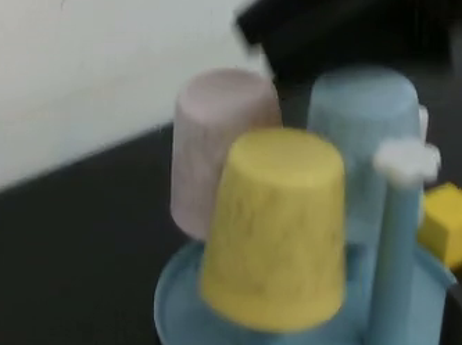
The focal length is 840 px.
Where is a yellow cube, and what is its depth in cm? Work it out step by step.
Position in the image: (457, 218)
Edge pixels: (445, 265), (460, 191)
Size in pixels = √((460 - 445)² + (265 - 191)²) = 76 px
Real size ≈ 5.3 cm
Depth = focal length · real size / size in pixels = 840 · 5.3 / 76 = 58.6 cm
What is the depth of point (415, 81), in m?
0.789
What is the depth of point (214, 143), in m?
0.428
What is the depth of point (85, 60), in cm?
66.4
